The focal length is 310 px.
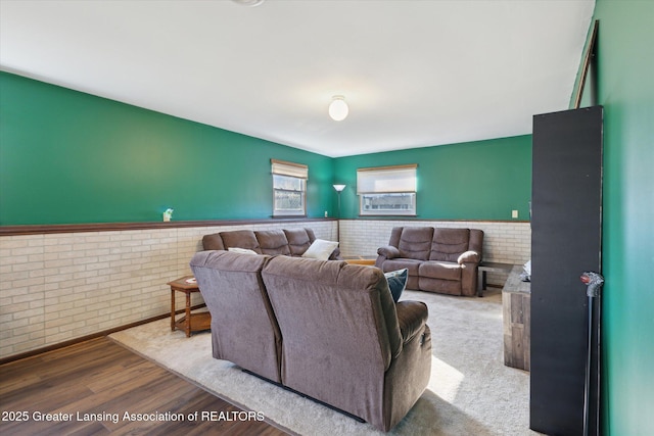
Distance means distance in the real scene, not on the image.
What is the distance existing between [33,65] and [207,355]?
301 centimetres

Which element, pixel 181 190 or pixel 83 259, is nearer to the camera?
pixel 83 259

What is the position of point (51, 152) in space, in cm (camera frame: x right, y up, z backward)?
(-277, 66, -314)

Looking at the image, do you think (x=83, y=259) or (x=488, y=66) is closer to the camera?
(x=488, y=66)

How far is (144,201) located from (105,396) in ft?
7.59

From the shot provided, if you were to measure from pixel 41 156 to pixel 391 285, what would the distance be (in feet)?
11.7

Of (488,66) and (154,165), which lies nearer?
(488,66)

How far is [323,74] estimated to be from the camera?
289 centimetres

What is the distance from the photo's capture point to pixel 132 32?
2.24m

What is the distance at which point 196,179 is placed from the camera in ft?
14.7

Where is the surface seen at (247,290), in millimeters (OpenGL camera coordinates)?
(-540, -494, -2131)

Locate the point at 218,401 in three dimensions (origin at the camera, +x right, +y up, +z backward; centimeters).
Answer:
(-76, -129, -219)

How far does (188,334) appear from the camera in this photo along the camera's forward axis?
331 centimetres

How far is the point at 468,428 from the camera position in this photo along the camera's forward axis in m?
1.88

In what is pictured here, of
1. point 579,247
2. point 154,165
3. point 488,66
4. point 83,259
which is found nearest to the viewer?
point 579,247

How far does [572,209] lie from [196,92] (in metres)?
3.47

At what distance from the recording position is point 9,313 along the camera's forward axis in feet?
9.24

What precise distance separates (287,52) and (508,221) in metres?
4.72

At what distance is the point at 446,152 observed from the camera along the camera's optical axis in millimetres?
6031

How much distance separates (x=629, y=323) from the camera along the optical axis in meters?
1.14

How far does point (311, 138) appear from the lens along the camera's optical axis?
5.51m

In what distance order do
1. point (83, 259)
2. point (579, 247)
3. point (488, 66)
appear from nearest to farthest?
1. point (579, 247)
2. point (488, 66)
3. point (83, 259)

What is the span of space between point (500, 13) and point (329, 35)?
3.69ft
